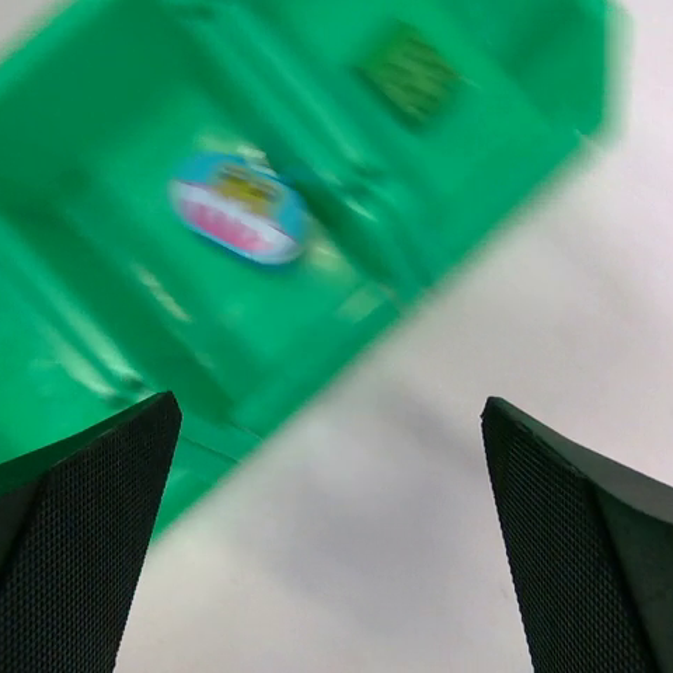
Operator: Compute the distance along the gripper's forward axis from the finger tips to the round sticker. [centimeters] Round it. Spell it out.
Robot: Twelve centimetres
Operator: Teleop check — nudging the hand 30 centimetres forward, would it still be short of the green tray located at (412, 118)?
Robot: No
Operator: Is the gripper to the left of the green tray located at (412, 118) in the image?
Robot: Yes
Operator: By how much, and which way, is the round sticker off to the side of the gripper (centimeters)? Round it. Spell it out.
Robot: Five centimetres left
